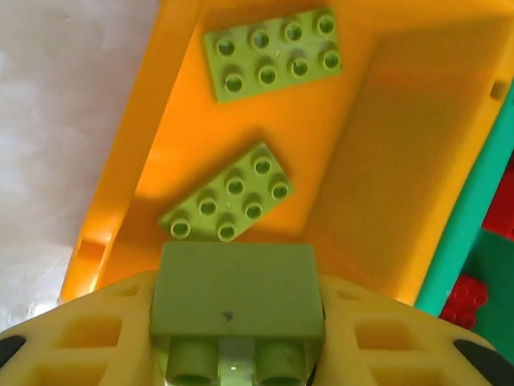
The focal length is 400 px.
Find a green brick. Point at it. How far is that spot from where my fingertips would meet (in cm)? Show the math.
Where the fingertips would meet: pixel (238, 296), depth ≈ 9.4 cm
Green brick: pixel (276, 53), depth ≈ 18.0 cm
Forward = object depth - fingertip depth = 18.0 - 9.4 = 8.6 cm
Right of the fingertips ≈ 1.8 cm
Down from the fingertips ≈ -7.9 cm
Distance = sqrt(forward^2 + right^2 + down^2) = sqrt(8.6^2 + 1.8^2 + (-7.9)^2) = 11.8 cm
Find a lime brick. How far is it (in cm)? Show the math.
Location: (238, 320)
Edges: (151, 314), (322, 317)
Size in pixels = sqrt((322 - 151)^2 + (317 - 314)^2) = 171 px
Actual size ≈ 3.0 cm
Distance from the camera = focal length * actual size / size in pixels = 400 * 3.0 / 171 = 7.0 cm
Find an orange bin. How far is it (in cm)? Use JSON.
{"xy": [376, 143], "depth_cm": 17.9}
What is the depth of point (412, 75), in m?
0.170
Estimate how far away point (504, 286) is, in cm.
22.5
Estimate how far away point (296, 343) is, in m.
0.071
